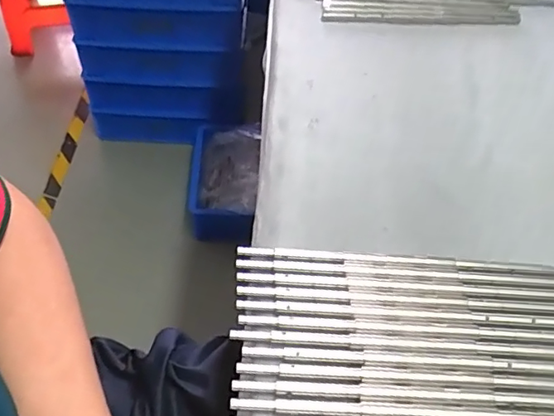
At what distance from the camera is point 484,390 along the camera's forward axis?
0.984 feet

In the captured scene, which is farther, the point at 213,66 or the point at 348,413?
the point at 213,66

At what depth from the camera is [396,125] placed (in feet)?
1.505

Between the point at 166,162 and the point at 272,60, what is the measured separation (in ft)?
3.042

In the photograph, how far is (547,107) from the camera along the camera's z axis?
1.594ft

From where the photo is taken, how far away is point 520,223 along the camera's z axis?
0.382 meters

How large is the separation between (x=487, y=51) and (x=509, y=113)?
10.4 cm

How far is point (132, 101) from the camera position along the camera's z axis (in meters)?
1.363

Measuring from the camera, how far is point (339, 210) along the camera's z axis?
383 millimetres

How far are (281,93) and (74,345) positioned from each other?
0.933 feet

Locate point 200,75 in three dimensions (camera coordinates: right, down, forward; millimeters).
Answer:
(-187, -324, 1313)

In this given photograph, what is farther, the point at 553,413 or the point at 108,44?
the point at 108,44

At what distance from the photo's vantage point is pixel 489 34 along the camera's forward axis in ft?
1.873

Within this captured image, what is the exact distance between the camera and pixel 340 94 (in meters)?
0.480

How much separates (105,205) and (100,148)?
16.9 centimetres

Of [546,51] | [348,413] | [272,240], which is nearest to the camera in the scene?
[348,413]

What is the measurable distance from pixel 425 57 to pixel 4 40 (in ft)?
5.368

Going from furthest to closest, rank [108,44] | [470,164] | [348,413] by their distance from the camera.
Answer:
1. [108,44]
2. [470,164]
3. [348,413]

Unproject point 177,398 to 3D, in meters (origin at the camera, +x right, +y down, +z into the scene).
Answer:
(-0.072, 0.137, 0.387)

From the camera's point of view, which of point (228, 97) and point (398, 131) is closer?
point (398, 131)

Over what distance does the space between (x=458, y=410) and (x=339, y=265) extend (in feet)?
0.351

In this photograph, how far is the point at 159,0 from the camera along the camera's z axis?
1157mm

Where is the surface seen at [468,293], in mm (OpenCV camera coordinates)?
(120, 54, 341)
